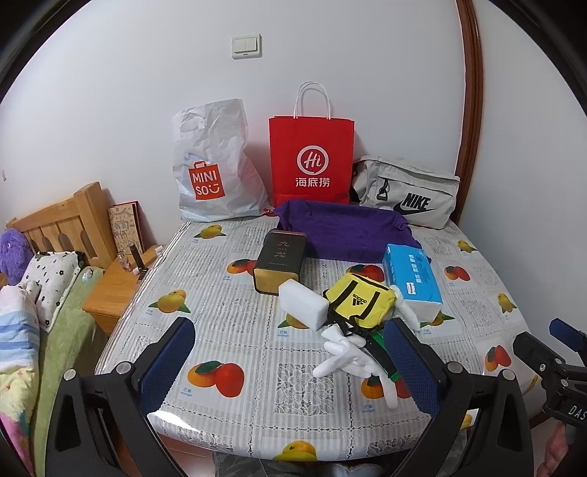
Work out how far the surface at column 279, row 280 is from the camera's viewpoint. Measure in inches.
about 15 in
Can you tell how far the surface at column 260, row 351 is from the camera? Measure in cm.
about 31 cm
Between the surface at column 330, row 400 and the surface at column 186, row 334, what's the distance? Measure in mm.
about 243 mm
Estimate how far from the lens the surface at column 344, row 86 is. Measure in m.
about 0.54 m
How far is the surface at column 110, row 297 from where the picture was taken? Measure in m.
about 0.60 m
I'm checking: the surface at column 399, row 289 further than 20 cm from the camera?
yes
